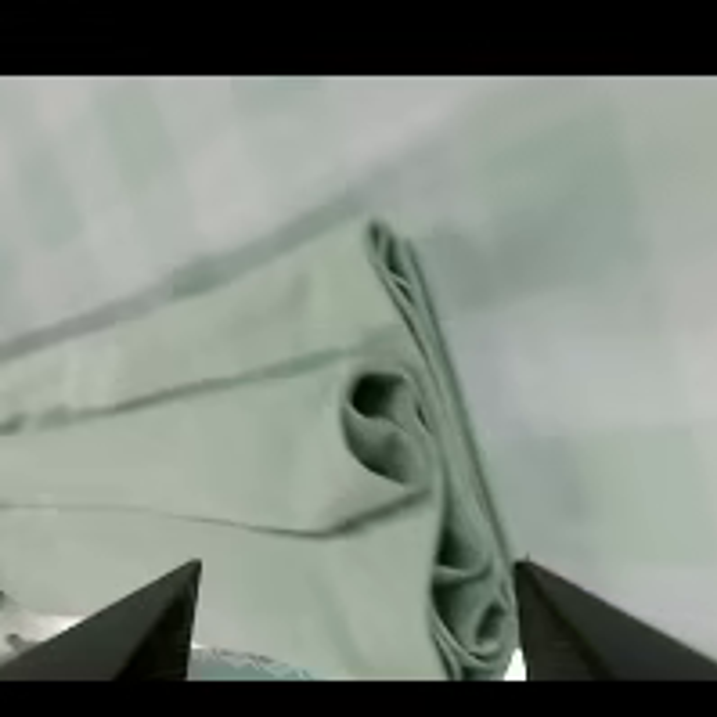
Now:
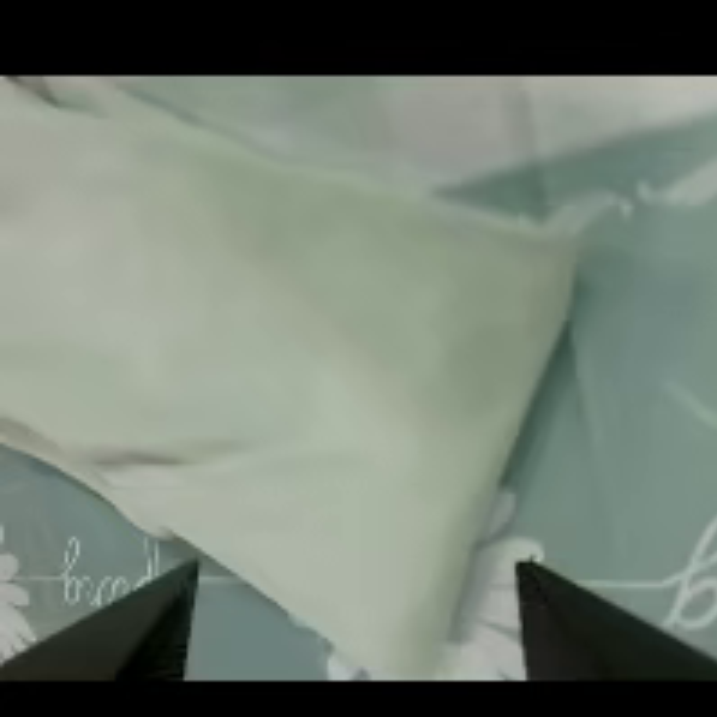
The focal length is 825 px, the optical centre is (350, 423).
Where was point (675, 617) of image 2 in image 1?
out of view
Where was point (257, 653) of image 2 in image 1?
out of view
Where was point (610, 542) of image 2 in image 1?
out of view
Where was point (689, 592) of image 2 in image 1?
out of view
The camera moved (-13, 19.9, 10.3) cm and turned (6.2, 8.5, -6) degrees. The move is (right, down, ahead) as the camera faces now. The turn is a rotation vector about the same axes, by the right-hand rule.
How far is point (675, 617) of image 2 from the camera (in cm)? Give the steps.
Match in image 1: out of view, so can't triangulate
Depth by eye ≈ 24.0 cm
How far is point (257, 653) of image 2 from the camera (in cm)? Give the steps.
Match in image 1: out of view, so can't triangulate
Depth by eye ≈ 35.8 cm
